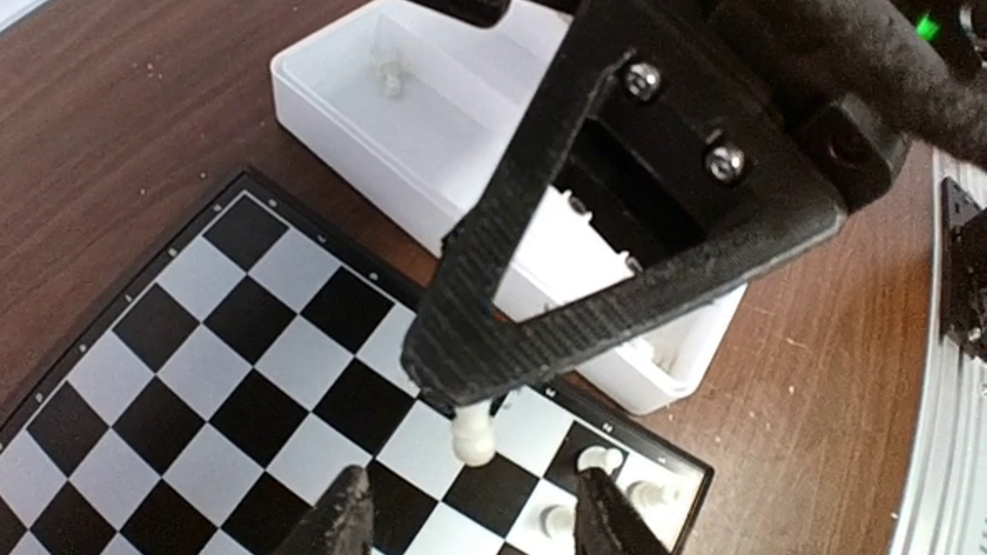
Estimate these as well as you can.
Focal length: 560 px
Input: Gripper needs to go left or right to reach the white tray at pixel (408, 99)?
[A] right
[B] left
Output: [B]
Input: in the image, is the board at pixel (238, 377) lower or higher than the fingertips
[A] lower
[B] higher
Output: [B]
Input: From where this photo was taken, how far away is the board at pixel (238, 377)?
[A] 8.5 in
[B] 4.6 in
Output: [A]
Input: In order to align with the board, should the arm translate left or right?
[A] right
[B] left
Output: [B]
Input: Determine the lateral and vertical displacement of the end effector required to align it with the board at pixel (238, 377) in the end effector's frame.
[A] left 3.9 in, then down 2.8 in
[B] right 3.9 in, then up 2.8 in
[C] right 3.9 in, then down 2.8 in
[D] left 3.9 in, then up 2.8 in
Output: [A]
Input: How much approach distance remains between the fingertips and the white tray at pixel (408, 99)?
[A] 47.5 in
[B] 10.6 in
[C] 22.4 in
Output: [B]
